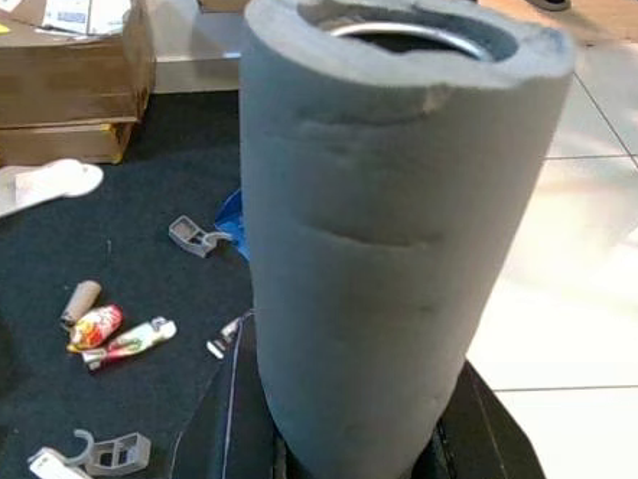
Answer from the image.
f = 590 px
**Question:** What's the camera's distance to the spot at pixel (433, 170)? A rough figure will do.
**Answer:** It's about 6 cm away.

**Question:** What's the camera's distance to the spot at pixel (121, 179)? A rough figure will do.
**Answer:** It's about 130 cm away.

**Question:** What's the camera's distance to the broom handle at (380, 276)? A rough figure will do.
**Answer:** It's about 6 cm away.

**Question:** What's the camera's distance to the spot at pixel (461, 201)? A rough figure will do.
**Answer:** It's about 6 cm away.

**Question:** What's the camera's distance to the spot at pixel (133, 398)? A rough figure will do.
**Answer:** It's about 93 cm away.

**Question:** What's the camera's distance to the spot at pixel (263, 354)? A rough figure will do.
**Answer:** It's about 6 cm away.

